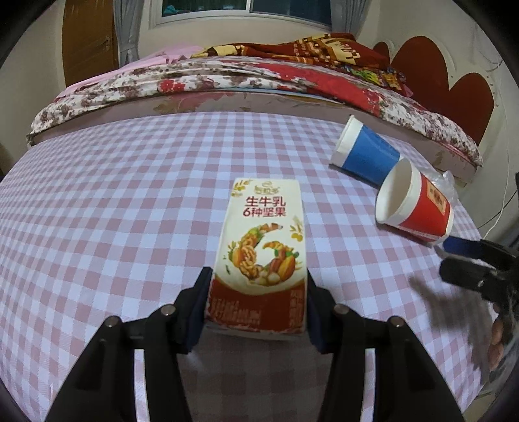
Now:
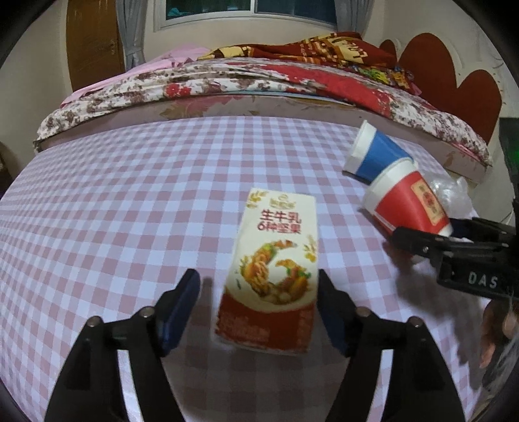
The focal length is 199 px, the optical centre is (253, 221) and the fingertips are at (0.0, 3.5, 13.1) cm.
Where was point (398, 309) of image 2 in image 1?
[386, 292]
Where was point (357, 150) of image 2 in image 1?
[343, 145]
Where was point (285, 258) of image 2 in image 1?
[272, 240]
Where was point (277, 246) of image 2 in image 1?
[263, 229]
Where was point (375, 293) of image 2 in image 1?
[362, 276]
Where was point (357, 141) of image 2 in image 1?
[343, 136]
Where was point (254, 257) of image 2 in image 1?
[241, 243]
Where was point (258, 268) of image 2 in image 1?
[246, 252]
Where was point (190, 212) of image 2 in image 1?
[182, 198]
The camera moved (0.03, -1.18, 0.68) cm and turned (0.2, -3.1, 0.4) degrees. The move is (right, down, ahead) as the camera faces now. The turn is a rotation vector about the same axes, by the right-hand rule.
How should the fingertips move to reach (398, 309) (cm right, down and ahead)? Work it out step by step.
Match in image 1: (386, 292)
Lens distortion: too large to triangulate
Depth ≈ 11.6 cm
Right of the camera ≈ 11.6 cm
Down from the camera ≈ 7.0 cm
Offset = (right, down, depth) − fingertips = (11.6, 7.0, 11.6) − (0.0, 3.5, 13.1) = (11.6, 3.5, -1.5) cm
Between the fingers? no
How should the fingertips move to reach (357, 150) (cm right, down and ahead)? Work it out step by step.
Match in image 1: (343, 145)
Lens distortion: too large to triangulate
Depth ≈ 18.5 cm
Right of the camera ≈ 11.3 cm
Down from the camera ≈ -7.6 cm
Offset = (right, down, depth) − fingertips = (11.3, -7.6, 18.5) − (0.0, 3.5, 13.1) = (11.3, -11.1, 5.4) cm
Between the fingers? no
